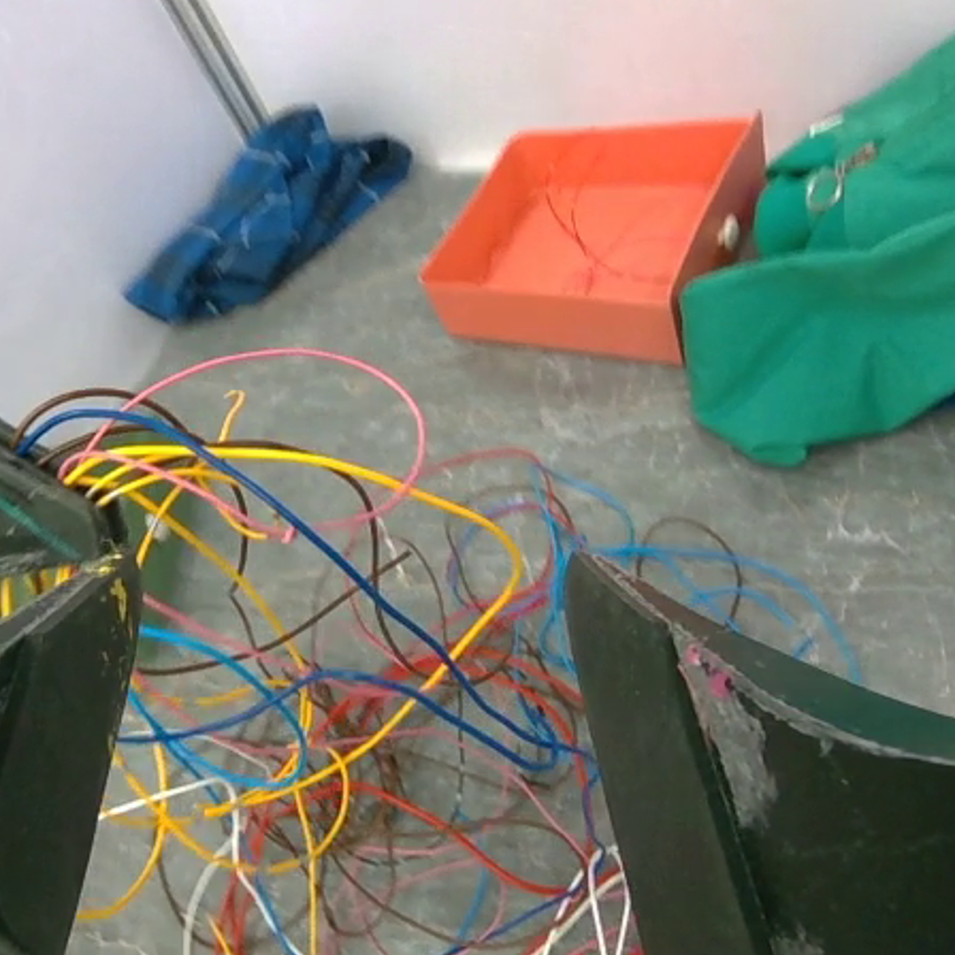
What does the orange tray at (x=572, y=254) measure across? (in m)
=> 0.21 metres
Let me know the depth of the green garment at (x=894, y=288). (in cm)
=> 42 centimetres
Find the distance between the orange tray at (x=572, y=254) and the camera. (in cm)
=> 66 centimetres
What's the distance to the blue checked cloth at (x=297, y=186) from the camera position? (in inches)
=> 32 inches
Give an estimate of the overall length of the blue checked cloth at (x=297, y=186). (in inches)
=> 10 inches
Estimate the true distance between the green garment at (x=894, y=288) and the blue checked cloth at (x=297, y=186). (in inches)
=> 21 inches
